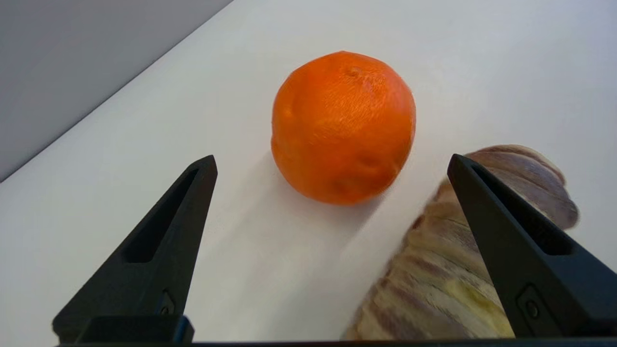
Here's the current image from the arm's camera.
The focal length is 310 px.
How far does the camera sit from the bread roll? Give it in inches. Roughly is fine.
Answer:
6 inches
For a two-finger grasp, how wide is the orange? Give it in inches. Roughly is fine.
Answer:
3 inches
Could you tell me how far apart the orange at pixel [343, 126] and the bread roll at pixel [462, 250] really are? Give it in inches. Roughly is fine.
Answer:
3 inches
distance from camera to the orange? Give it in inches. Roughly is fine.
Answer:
5 inches
